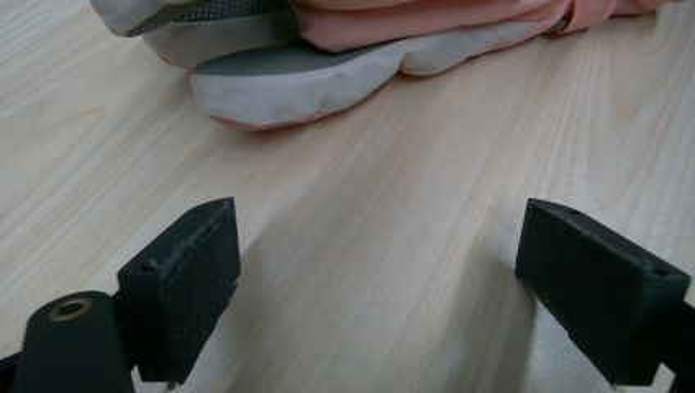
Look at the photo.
- how far away is the spot at 212,128 from the camera in this shot
I need it in m. Digits only.
= 0.127
- Find the depth of the spot at 264,302. I need it in m. Digits only.
= 0.099
- the camera and the spot at 392,272 more than 0.066 m apart?
= Yes
